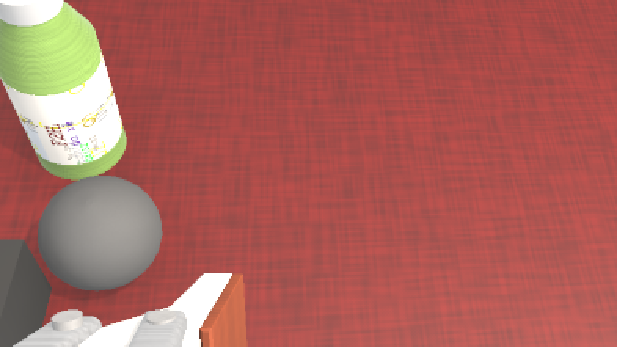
**how much to nudge the hand left or right for the ball @ <99, 233>
Answer in a sentence.**
The arm's lateral step to align the jaws with the ball @ <99, 233> is 16 cm to the left.

**Robot, how far forward along the gripper's axis is the ball @ <99, 233> from your fingertips? Answer in a sentence.**
In the pointing direction, the distance still to close between the jaws and the ball @ <99, 233> is 20 cm.

**can u tell if the bottle @ <54, 73> is left or right of gripper
Answer in a sentence.**
To reach the bottle @ <54, 73>, the hand has to go left.

**Could you work out how far sideways the hand must move to line up with the spot at pixel <256, 11>? Answer in a sentence.**
I need to move sideways to line up with the spot at pixel <256, 11>, and the move is 12 cm to the left.

**How far is the spot at pixel <113, 143> from the end of the gripper fingers? Answer in a sentence.**
The gap from the gripper tips to the spot at pixel <113, 143> is around 34 cm.

**Please tell me if, in the camera image, the end effector must shift up or down to be aimed at the bottle @ <54, 73>. Answer in a sentence.**
Aiming the end effector at the bottle @ <54, 73> requires, in the camera image, a move up.

